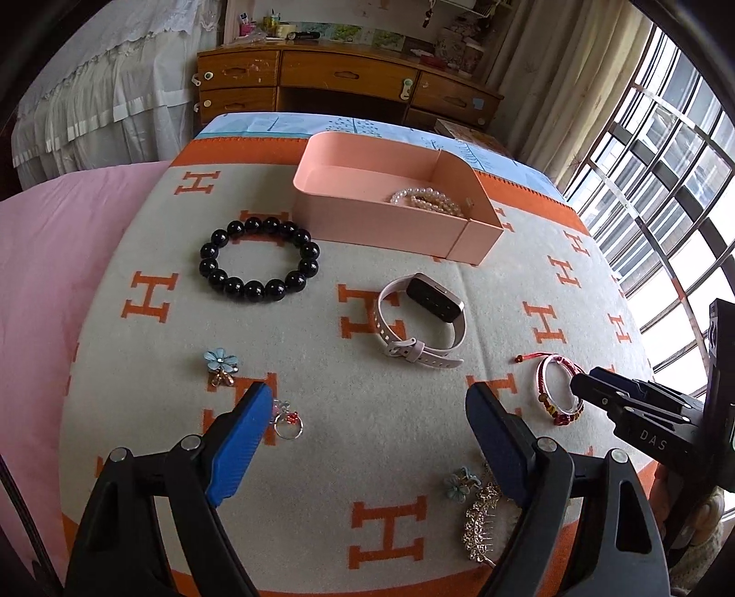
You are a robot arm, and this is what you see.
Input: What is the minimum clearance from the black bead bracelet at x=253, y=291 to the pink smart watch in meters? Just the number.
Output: 0.048
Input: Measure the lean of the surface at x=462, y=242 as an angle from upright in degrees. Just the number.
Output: 0
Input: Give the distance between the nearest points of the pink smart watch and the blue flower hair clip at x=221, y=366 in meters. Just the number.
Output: 0.089
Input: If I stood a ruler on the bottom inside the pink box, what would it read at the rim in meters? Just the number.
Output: 0.044
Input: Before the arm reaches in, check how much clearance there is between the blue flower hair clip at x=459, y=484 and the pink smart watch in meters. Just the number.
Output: 0.067
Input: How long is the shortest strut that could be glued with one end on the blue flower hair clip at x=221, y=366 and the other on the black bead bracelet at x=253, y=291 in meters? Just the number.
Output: 0.039
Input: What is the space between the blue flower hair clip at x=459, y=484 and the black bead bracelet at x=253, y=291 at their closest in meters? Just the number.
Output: 0.155
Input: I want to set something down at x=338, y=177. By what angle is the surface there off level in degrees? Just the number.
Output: 2
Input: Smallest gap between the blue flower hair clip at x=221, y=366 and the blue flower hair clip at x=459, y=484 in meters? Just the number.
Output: 0.143
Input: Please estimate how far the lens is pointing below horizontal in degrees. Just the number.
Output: 54
